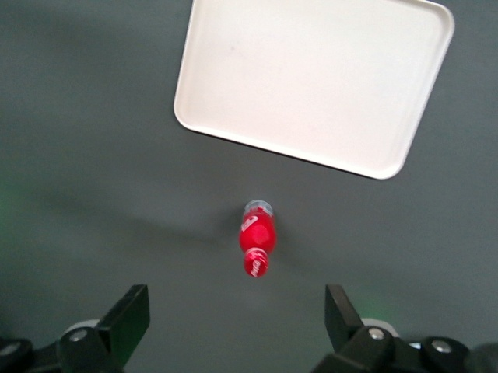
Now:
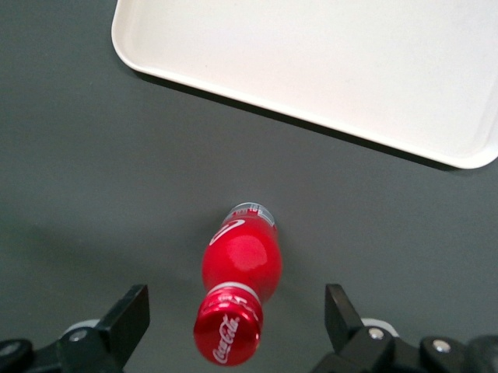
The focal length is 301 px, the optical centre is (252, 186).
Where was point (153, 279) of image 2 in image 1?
[204, 245]
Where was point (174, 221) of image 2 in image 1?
[215, 213]
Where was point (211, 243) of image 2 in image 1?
[243, 230]
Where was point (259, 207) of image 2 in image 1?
[264, 203]
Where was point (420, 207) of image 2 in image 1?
[356, 199]
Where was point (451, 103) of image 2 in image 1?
[374, 140]
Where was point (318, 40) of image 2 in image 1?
[295, 106]
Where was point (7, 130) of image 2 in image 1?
[115, 164]
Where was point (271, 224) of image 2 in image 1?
[271, 214]
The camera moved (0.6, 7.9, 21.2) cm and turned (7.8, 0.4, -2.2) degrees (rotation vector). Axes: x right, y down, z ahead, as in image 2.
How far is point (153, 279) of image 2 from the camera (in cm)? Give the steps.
In image 1: (204, 245)
Lens distortion: small
Corrected for the turn = (204, 245) rotated by (-7.8, -0.4, 2.2) degrees = (197, 287)
Disparity in x = 197 - 153 = 44 px
Pixels from centre = 197 - 252 = -55 px
Depth = (focal length * move right - pixels from centre * move ahead) / disparity = (301 * 0.6 - (-55) * 21.2) / 44 = (180.6 - (-1166)) / 44 = 1346.6 / 44 = 30.6 cm
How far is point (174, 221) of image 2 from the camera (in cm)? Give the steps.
In image 1: (215, 213)
Lens distortion: small
Corrected for the turn = (215, 213) rotated by (-7.8, -0.4, 2.2) degrees = (210, 254)
Disparity in x = 210 - 174 = 36 px
Pixels from centre = 210 - 252 = -42 px
Depth = (focal length * move right - pixels from centre * move ahead) / disparity = (301 * 0.6 - (-42) * 21.2) / 36 = (180.6 - (-890.4)) / 36 = 1071 / 36 = 29.8 cm
